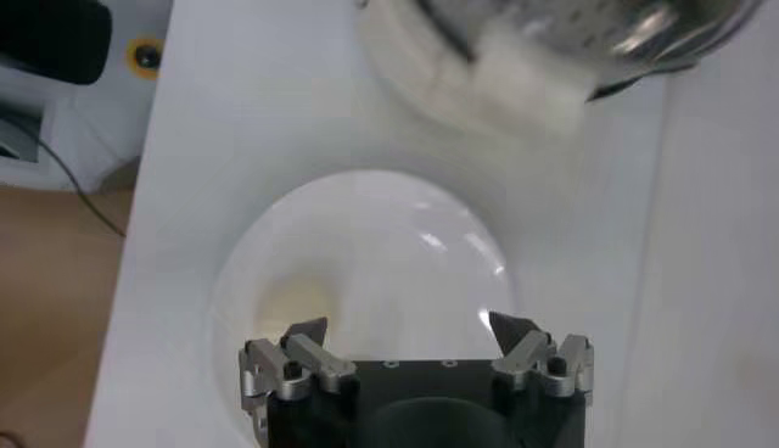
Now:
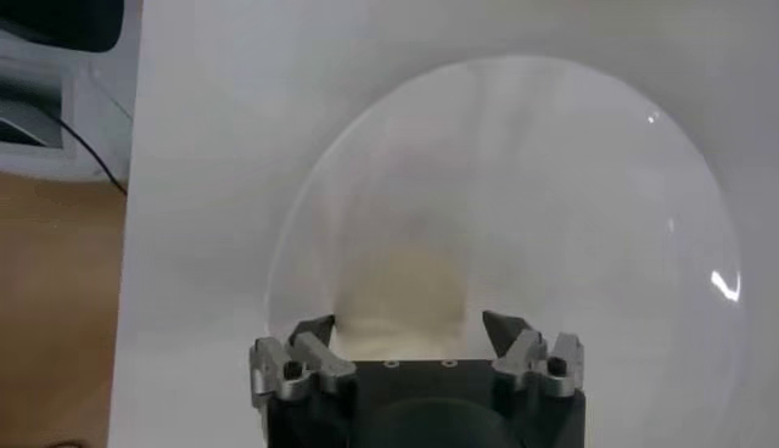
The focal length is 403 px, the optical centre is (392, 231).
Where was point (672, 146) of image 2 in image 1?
[473, 226]
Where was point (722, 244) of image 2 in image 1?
[503, 287]
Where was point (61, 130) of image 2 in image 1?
[38, 148]
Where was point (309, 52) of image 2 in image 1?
[252, 154]
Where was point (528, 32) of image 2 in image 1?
[393, 148]
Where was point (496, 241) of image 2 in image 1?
[362, 277]
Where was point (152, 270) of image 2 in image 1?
[139, 283]
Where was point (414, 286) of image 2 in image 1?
[307, 302]
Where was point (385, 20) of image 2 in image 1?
[302, 137]
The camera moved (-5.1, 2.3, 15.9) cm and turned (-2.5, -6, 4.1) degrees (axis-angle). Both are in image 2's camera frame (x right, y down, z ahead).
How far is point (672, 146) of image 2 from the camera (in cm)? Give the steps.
Same point in image 1: (473, 226)
Lens distortion: small
Without the rotation = (473, 226) rotated by (2.5, 6, -4.1) degrees = (517, 201)
Shift in x = 517 − 672 = -155 px
Pixels from centre = 517 − 392 = 125 px
Depth = (focal length × move right − pixels from centre × move ahead) / shift = (403 × (-5.1) − 125 × 15.9) / (-155) = (-2055.3 − 1987.5) / (-155) = -4042.8 / (-155) = 26.1 cm
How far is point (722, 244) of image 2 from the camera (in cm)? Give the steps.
Same point in image 1: (503, 287)
Lens distortion: small
Without the rotation = (503, 287) rotated by (2.5, 6, -4.1) degrees = (553, 261)
Shift in x = 553 − 722 = -169 px
Pixels from centre = 553 − 392 = 161 px
Depth = (focal length × move right − pixels from centre × move ahead) / shift = (403 × (-5.1) − 161 × 15.9) / (-169) = (-2055.3 − 2559.9) / (-169) = -4615.2 / (-169) = 27.3 cm
